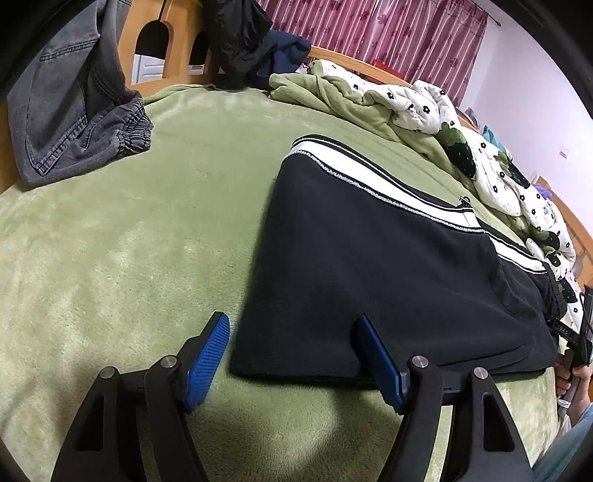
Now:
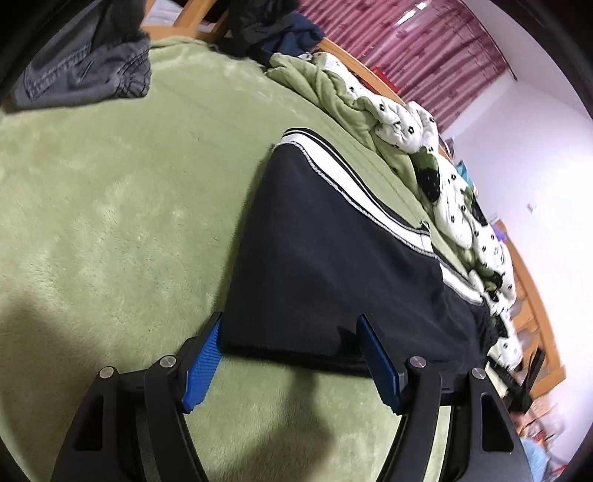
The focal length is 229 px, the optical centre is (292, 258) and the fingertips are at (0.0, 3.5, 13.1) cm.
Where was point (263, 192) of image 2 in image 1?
[274, 208]
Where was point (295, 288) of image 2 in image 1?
[312, 302]
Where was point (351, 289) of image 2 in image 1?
[385, 290]
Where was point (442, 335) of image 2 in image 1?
[504, 318]
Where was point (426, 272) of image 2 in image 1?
[476, 251]
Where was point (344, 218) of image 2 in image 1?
[373, 215]
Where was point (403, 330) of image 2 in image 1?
[453, 323]
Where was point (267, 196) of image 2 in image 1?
[278, 212]
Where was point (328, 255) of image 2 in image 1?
[352, 258]
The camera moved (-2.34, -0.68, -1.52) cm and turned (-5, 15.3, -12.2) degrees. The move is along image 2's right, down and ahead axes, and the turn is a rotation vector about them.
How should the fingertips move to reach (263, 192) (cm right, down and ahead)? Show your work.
Same point in image 1: (274, 208)
Lens distortion: small
With the camera's turn undone = (274, 208) rotated by (5, -15.3, 12.2) degrees = (223, 174)
Disparity in x = 223 − 263 = -40 px
Pixels from centre = 223 − 292 = -69 px
Depth = (focal length × move right − pixels from centre × move ahead) ÷ disparity = (229 × (-2.34) − (-69) × (-1.52)) ÷ (-40) = (-535.86 − 104.88) ÷ (-40) = -640.74 ÷ (-40) = 16.0 cm
Right of the camera ≈ -2.1 cm
Down from the camera ≈ -4.8 cm
From the fingertips = (right, down, depth) − fingertips = (-2.1, -4.8, 16.0) − (0.0, 3.5, 13.1) = (-2.1, -8.3, 2.9) cm
Would the fingertips close on that exact spot? no
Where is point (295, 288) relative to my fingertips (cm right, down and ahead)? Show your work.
Same point in image 1: (312, 302)
Lens distortion: small
With the camera's turn undone = (312, 302) rotated by (5, -15.3, 12.2) degrees = (243, 279)
Disparity in x = 243 − 295 = -52 px
Pixels from centre = 243 − 292 = -49 px
Depth = (focal length × move right − pixels from centre × move ahead) ÷ disparity = (229 × (-2.34) − (-49) × (-1.52)) ÷ (-52) = (-535.86 − 74.48) ÷ (-52) = -610.34 ÷ (-52) = 11.7 cm
Right of the camera = (x − centre x) × depth ÷ focal length = (295 − 292) × 11.7 ÷ 229 = 0.2 cm
Down from the camera = (y − centre y) × depth ÷ focal length = (288 − 258) × 11.7 ÷ 229 = 1.5 cm
From the fingertips = (right, down, depth) − fingertips = (0.2, 1.5, 11.7) − (0.0, 3.5, 13.1) = (0.2, -2.0, -1.4) cm
Would the fingertips close on that exact spot? no
